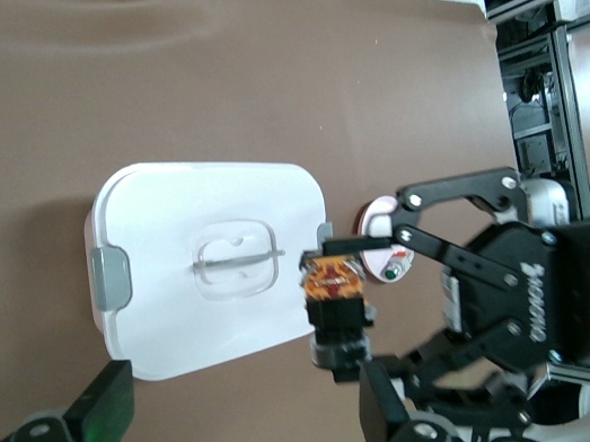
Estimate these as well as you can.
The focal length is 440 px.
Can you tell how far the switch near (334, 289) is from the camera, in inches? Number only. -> 9.2
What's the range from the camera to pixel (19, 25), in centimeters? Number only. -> 53.0
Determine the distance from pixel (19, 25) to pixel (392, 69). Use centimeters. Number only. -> 76.6
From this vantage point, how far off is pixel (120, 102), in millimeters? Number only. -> 607
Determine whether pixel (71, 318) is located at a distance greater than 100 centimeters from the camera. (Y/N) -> N
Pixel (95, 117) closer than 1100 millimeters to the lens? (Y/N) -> Y
